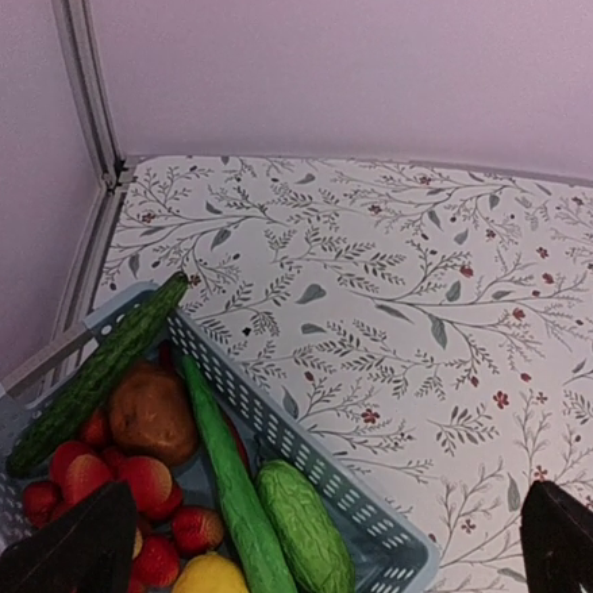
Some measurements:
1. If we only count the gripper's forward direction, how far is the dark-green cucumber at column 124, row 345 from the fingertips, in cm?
18.8 cm.
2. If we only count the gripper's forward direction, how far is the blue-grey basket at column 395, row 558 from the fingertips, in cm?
11.4 cm.
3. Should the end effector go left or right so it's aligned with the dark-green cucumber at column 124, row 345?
Left.
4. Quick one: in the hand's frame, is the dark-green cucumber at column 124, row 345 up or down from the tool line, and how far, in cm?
8.4 cm down.
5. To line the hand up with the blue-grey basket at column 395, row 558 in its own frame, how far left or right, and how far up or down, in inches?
2.0 in to the right / 8.8 in down.
